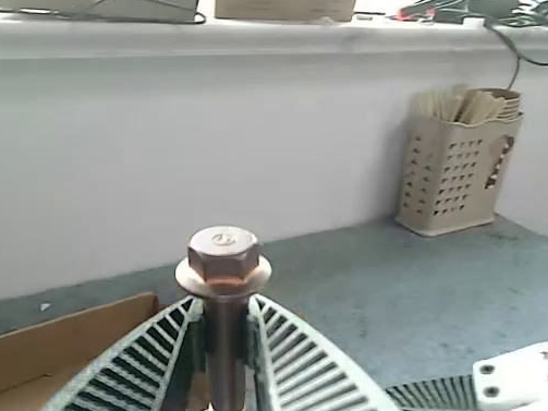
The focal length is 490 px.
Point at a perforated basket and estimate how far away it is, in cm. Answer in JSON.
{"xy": [455, 161], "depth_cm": 63.5}
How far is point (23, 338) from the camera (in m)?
0.39
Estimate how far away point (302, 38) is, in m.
0.52
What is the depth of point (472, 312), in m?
0.52
